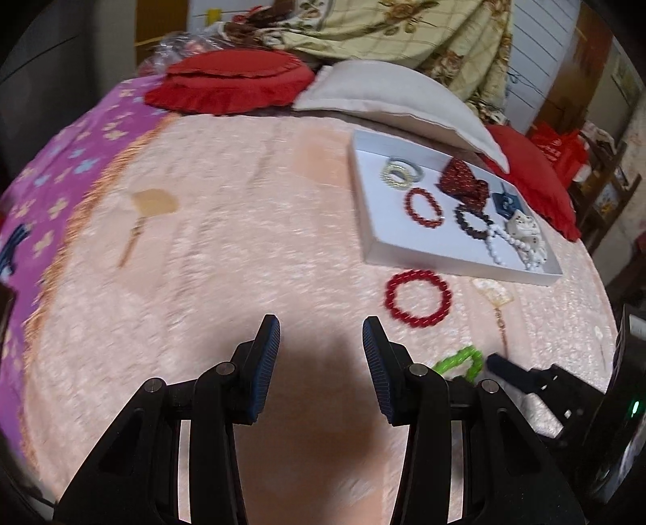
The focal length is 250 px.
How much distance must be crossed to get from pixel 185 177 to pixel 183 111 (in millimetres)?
214

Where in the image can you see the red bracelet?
(418, 300)

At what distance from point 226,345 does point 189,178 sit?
0.639 feet

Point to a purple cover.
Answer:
[60, 169]

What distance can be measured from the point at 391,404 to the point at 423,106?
0.45 metres

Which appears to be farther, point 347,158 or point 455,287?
point 347,158

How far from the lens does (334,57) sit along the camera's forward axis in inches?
22.81

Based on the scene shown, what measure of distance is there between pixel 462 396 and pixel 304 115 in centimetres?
43.8

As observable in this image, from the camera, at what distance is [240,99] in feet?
1.06

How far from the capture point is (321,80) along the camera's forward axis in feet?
1.22

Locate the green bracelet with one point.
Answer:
(464,355)

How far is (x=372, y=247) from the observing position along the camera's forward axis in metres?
0.20

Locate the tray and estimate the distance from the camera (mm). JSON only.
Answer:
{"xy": [444, 262], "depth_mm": 213}

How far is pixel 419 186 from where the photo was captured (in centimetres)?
31.1

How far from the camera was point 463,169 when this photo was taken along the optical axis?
315 millimetres

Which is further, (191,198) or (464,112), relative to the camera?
(464,112)

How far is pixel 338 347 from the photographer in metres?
0.17

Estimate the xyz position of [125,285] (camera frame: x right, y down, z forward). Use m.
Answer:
(-0.163, 0.018, 0.161)

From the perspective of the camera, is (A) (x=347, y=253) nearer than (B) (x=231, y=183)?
Yes

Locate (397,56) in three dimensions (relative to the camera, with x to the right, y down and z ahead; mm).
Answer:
(249, -666, 560)

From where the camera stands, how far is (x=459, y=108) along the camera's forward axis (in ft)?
1.15
